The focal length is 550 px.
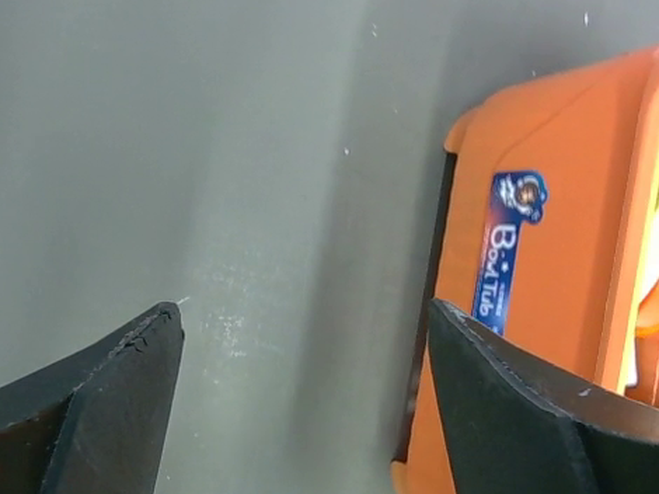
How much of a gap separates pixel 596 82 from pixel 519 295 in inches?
5.02

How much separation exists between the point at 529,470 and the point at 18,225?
26.3cm

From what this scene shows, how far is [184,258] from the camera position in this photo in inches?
12.35

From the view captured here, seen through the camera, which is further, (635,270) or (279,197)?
(279,197)

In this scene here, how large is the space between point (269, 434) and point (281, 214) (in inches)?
5.63

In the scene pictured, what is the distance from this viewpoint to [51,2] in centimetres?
26.4

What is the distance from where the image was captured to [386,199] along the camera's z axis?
392 millimetres

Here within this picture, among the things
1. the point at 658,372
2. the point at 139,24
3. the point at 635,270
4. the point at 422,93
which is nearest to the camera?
the point at 635,270

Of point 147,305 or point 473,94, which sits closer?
point 147,305

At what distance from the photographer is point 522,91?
0.371 meters

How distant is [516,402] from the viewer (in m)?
0.087

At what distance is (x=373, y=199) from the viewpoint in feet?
1.266

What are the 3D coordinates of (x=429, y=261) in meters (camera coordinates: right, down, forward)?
(0.075, 0.011, 0.420)

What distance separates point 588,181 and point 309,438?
23.6 centimetres

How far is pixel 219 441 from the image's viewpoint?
13.20 inches

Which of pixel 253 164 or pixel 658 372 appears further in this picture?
pixel 658 372

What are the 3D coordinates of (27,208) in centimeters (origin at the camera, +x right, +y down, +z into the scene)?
(-15.2, -1.9, 26.6)

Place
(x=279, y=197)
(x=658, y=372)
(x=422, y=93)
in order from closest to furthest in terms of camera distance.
(x=279, y=197) → (x=422, y=93) → (x=658, y=372)

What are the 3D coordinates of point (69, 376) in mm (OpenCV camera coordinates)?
(-44, 22, 90)

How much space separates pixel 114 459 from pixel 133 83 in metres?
0.241

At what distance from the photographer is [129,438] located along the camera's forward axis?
4.13 inches

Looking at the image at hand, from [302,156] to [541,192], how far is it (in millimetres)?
146

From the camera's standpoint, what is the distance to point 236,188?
0.328 m
